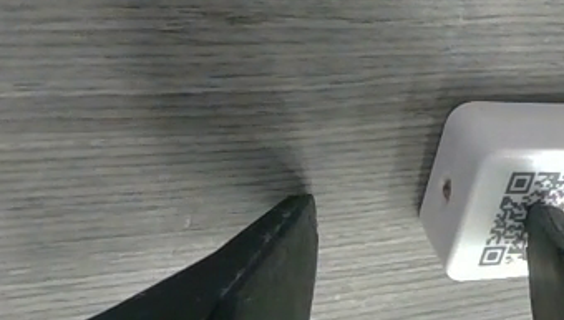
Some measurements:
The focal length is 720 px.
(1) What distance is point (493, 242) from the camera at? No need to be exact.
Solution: 15 centimetres
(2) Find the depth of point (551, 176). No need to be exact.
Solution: 14 centimetres
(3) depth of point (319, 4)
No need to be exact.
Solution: 13 centimetres
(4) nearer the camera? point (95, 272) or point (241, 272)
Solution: point (241, 272)
